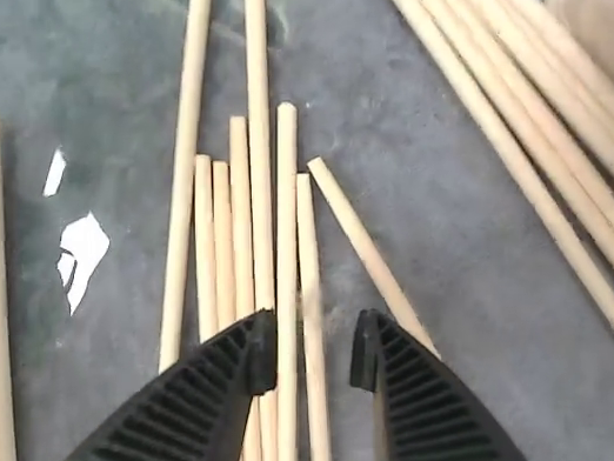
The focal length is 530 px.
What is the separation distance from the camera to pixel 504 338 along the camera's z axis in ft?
0.555

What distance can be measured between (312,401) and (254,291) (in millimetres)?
39

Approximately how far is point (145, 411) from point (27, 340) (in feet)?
0.316

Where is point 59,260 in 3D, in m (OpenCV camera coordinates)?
(-0.078, 0.009, 0.168)

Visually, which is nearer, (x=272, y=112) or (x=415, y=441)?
(x=415, y=441)

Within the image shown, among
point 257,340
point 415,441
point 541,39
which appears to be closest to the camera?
point 415,441

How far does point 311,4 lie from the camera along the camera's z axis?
16.0 centimetres

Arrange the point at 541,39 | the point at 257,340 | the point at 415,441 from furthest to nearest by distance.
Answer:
the point at 541,39 → the point at 257,340 → the point at 415,441

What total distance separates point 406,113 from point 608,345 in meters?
0.097

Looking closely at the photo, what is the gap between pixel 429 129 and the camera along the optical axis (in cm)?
16.3

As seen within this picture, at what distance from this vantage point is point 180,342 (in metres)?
0.169

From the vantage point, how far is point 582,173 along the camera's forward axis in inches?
6.41

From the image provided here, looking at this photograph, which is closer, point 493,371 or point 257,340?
point 257,340

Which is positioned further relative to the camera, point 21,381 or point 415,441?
point 21,381

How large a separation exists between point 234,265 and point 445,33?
0.093m

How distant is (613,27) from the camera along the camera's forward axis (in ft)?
0.470

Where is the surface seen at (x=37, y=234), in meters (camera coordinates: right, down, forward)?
(-0.084, 0.001, 0.167)

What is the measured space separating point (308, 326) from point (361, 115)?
6.7 centimetres

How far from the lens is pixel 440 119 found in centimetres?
16.3

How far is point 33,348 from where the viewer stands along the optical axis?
17.0 cm

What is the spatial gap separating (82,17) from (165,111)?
0.120 feet

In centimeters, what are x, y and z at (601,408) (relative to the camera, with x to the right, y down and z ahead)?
(9.4, 5.7, 17.1)

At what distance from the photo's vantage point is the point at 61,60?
6.38 inches
